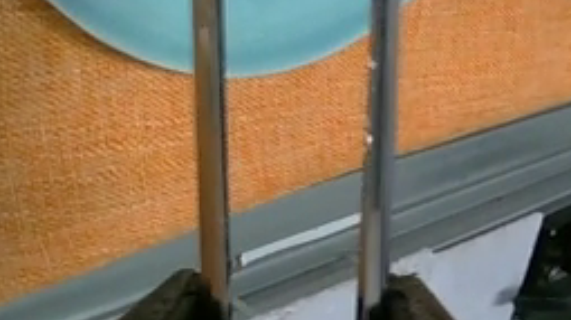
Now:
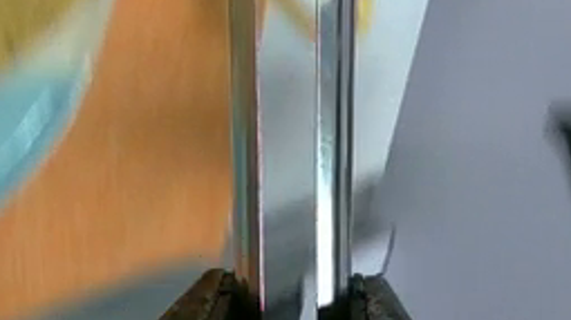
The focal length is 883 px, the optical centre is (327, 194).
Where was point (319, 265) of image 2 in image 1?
moved
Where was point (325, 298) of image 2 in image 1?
moved
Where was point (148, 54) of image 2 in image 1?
out of view
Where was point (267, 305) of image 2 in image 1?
moved
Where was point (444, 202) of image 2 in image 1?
out of view
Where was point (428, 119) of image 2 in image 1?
out of view
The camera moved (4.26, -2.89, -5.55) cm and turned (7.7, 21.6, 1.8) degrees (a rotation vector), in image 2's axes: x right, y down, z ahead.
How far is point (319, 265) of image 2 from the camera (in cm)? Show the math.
Same point in image 1: it moved, so can't triangulate
Depth ≈ 13.1 cm
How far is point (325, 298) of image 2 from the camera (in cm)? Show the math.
Same point in image 1: it moved, so can't triangulate
Depth ≈ 12.9 cm
